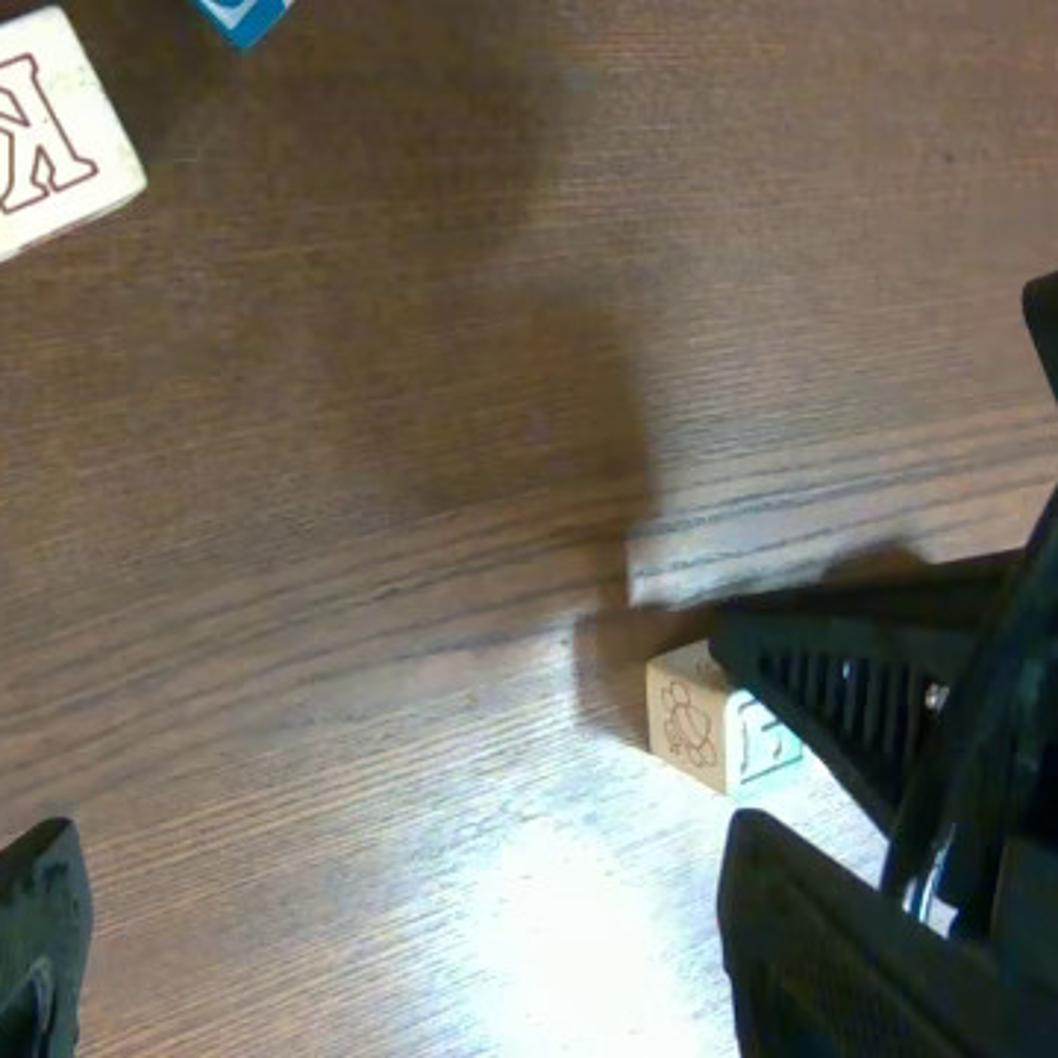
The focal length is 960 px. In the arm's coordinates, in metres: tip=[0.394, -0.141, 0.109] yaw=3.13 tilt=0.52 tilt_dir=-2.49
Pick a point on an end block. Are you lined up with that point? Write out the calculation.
End block: pixel (703, 715)
Where the gripper would land: (172, 609)
Offset right in the image ≈ 0.129 m
Offset up in the image ≈ -0.035 m
Image right, in the arm's axes = (cos(yaw), sin(yaw)) = (cos(3.13), sin(3.13)) = (-1.000, 0.012)
Image up, in the arm's axes = (-sin(yaw), cos(yaw)) = (-0.012, -1.000)
Move = offset right × image right + offset up × image up = 0.129 × (-1.000, 0.012) + (-0.035) × (-0.012, -1.000) = (-0.129, 0.037) m
New position = tip + move = (0.394, -0.141) + (-0.129, 0.037) = (0.265, -0.104) m
Length of the move = √((-0.129)² + 0.037²) = 0.134 m
Lined up (within 0.02 m)? 0.134 ≥ 0.02, so no
